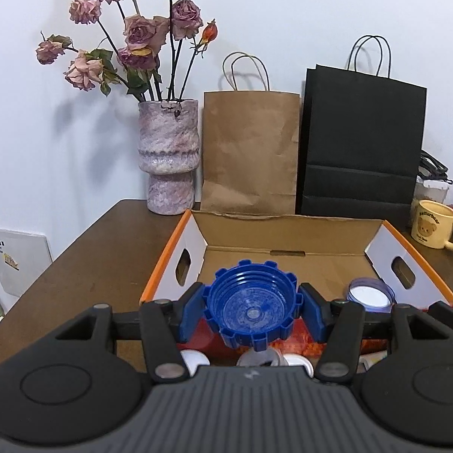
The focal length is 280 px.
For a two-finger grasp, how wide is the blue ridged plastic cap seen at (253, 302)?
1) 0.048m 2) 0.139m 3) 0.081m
1)
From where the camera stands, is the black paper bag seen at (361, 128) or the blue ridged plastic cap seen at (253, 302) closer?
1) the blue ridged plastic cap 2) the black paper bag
1)
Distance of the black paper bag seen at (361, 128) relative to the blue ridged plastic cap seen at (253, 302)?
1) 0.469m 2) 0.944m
1)
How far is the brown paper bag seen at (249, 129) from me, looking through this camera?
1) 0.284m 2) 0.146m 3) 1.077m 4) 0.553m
4)
